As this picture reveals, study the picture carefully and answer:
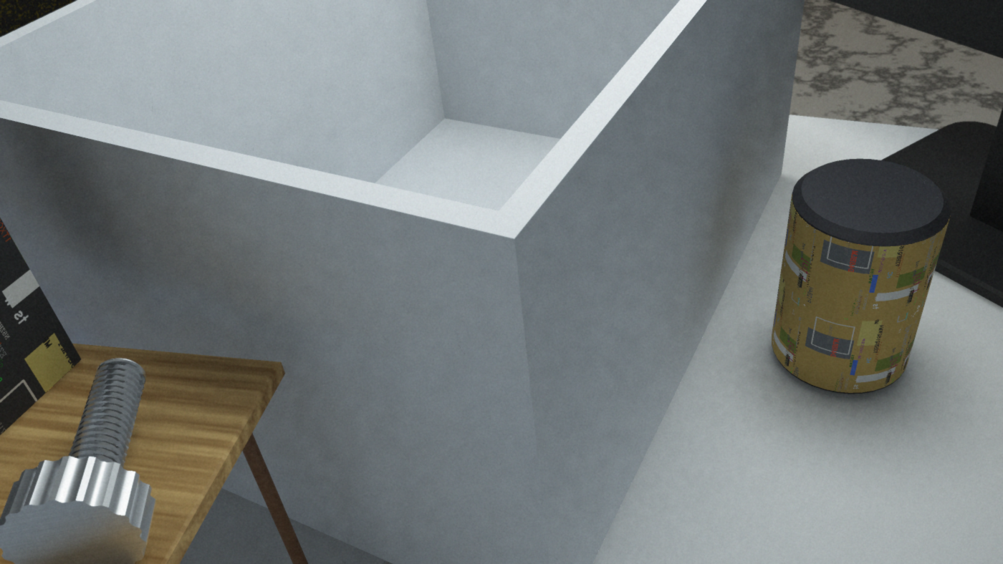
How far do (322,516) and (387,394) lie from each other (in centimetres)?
13.0

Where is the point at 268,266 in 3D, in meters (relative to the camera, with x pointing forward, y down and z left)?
(0.306, -0.006, 0.084)

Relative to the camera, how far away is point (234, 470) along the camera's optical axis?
436 millimetres

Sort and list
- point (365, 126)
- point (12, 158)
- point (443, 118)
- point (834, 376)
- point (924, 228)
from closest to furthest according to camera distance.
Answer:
point (12, 158), point (924, 228), point (834, 376), point (365, 126), point (443, 118)

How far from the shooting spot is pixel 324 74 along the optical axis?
0.59 m

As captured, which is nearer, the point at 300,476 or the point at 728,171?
the point at 300,476

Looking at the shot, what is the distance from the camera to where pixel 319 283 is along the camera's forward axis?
297mm

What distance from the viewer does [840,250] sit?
41.0 cm

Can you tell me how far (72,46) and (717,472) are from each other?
388 millimetres

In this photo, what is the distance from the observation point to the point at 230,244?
12.16 inches

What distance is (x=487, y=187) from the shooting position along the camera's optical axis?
658mm

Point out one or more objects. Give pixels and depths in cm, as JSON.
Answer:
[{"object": "can", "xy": [856, 273], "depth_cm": 41.4}]

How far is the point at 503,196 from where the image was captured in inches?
25.44

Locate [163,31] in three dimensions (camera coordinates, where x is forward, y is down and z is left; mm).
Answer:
(467, -138, 185)

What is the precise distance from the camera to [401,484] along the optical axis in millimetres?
360

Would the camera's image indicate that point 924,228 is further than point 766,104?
No

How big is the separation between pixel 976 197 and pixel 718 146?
0.23m

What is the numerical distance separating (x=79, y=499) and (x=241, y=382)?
8.5 centimetres
